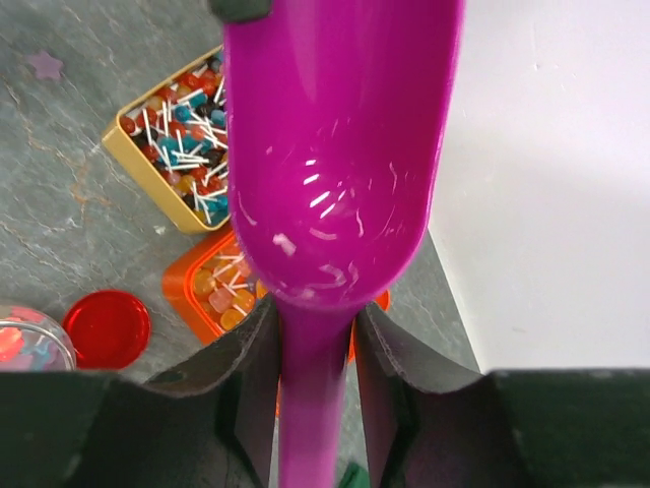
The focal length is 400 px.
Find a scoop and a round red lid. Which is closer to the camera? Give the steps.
Scoop: pixel (339, 83), depth ≈ 10.9 cm
Round red lid: pixel (107, 324), depth ≈ 31.4 cm
Compare the depths: 10.9 < 31.4
Closer: scoop
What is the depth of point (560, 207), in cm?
49.4
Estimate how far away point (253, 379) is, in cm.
8.7
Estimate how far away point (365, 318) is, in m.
0.12
